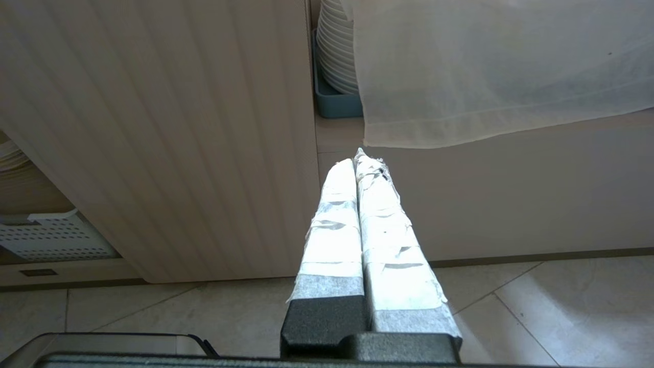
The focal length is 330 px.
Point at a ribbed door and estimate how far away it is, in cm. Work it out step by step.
Pixel: (154, 127)
Edge pixels: (15, 141), (315, 141)
Apparent size = 315 − 15 = 300 px
Actual size ≈ 39.7 cm
Depth = focal length × actual size ÷ apparent size = 330 × 39.7 ÷ 300 = 43.7 cm
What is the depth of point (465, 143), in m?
0.488
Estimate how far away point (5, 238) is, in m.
0.629
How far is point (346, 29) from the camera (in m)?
0.446
